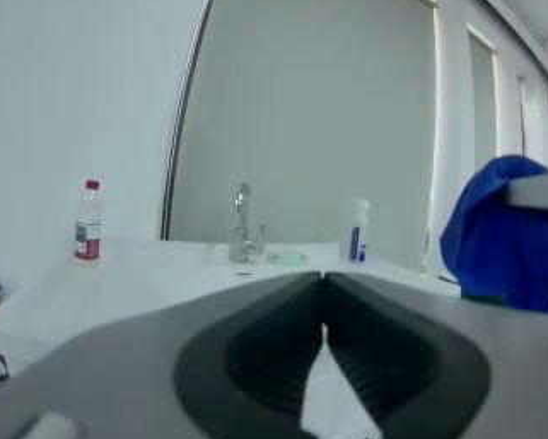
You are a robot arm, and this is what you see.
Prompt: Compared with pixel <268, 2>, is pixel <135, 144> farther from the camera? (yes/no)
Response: No.

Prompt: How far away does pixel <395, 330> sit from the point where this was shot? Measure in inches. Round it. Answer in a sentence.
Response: The z-distance from the camera to pixel <395, 330> is 3 inches.

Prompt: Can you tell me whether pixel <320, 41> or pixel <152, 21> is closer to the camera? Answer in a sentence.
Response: Looking at pixel <320, 41> and pixel <152, 21>, what sits nearer the lens is pixel <152, 21>.

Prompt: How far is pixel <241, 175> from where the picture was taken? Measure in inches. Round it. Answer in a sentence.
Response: Measured from the camera, pixel <241, 175> is 42 inches away.

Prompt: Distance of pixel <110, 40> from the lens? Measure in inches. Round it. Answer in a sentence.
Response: In camera coordinates, pixel <110, 40> has a depth of 26 inches.

